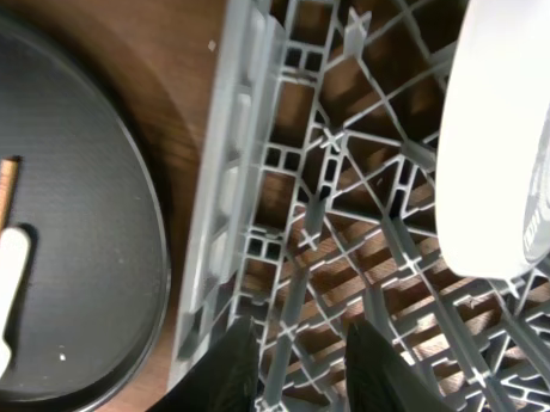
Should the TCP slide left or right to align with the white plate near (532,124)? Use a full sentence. With respect to the fingers, the white plate near (532,124) is located on the right.
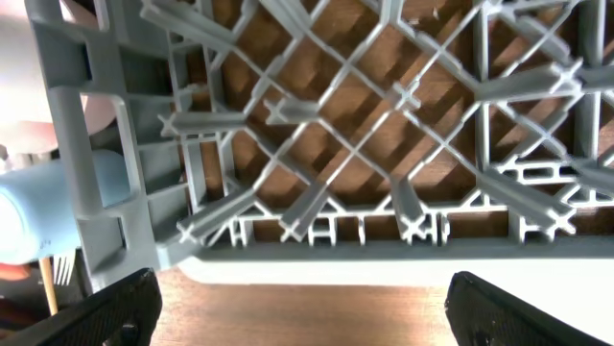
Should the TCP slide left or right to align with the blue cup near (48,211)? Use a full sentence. With respect to the fingers, the blue cup near (48,211) is located on the left.
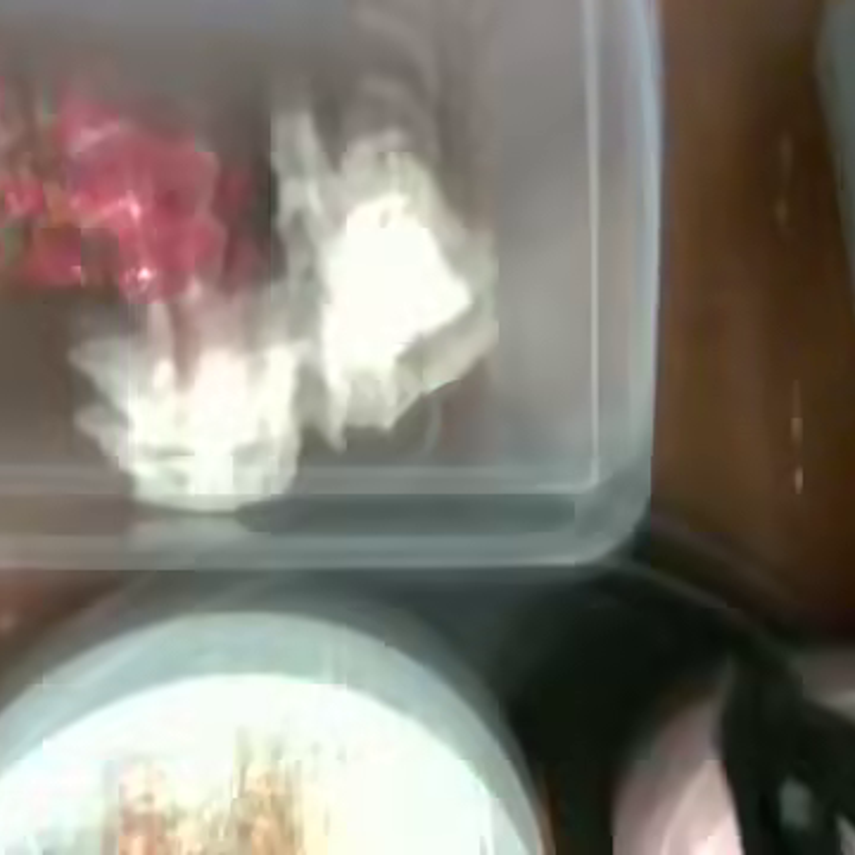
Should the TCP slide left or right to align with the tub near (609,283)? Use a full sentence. With respect to the fingers, the tub near (609,283) is located on the right.
